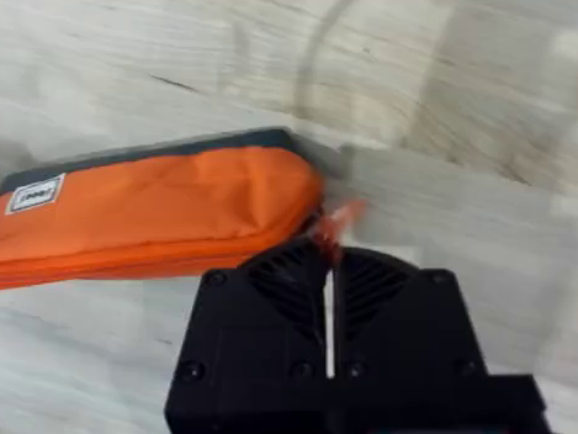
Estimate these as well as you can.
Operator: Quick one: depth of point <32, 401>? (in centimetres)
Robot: The depth is 45.0 cm.
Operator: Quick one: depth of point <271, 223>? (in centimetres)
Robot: The depth is 24.0 cm.
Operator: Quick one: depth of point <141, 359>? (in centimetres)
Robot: The depth is 40.0 cm.
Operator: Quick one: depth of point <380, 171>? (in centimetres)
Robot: The depth is 29.0 cm.
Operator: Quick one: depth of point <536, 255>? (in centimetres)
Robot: The depth is 28.8 cm.
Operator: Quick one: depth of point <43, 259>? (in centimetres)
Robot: The depth is 25.3 cm.
